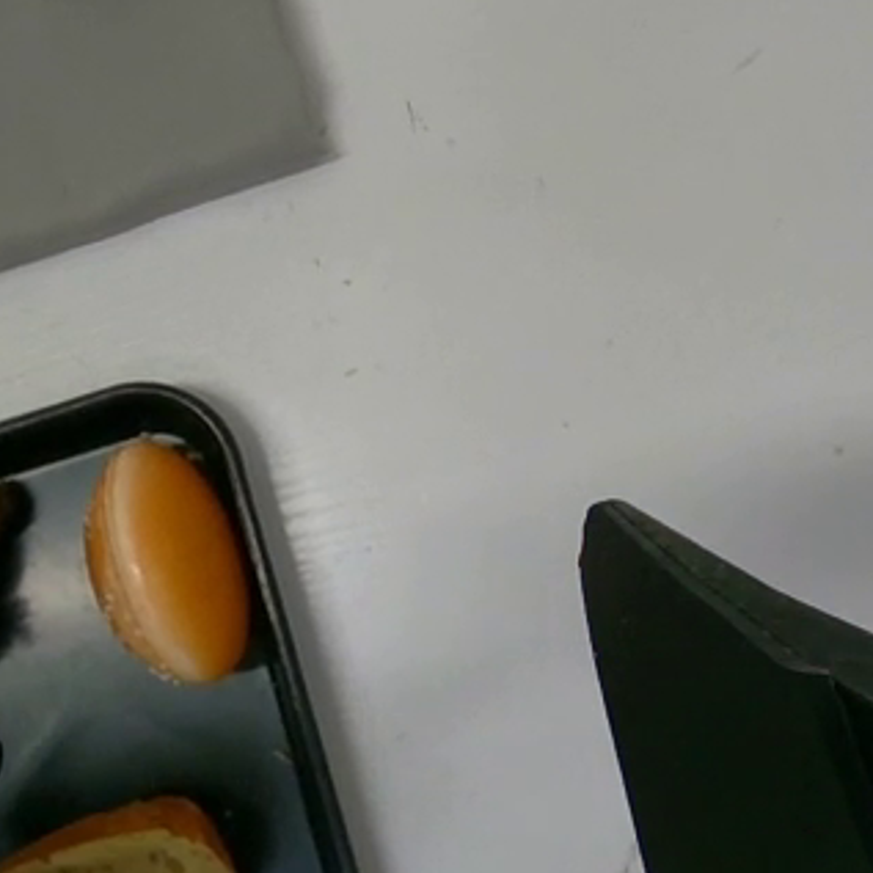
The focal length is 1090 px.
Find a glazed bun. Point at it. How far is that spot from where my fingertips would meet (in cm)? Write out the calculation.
Where the fingertips would meet: pixel (265, 524), depth ≈ 14.9 cm
Glazed bun: pixel (169, 557), depth ≈ 35.2 cm
Ahead = object depth − fingertip depth = 35.2 − 14.9 = 20.3 cm
Right of the fingertips ≈ -3.9 cm
Down from the fingertips ≈ 3.7 cm
Straight-line distance = √(ahead² + right² + down²) = √(20.3² + (-3.9)² + 3.7²) = 21.0 cm
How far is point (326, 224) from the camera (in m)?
0.408
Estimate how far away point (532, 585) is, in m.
0.381
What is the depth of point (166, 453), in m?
0.375
